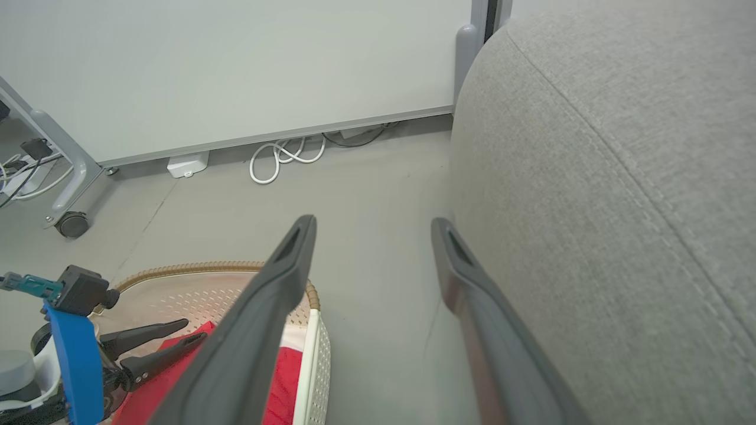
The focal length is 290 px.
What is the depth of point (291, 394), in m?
0.287
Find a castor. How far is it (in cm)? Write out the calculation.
Location: (72, 224)
Edges: (62, 235), (84, 213)
Apparent size = √((84 − 62)² + (235 − 213)²) = 31 px
True size ≈ 6.7 cm
Distance = focal length × true size ÷ apparent size = 290 × 6.7 ÷ 31 = 62.7 cm
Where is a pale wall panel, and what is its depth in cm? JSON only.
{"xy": [236, 71], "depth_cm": 56.7}
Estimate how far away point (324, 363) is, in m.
0.316
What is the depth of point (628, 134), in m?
0.136
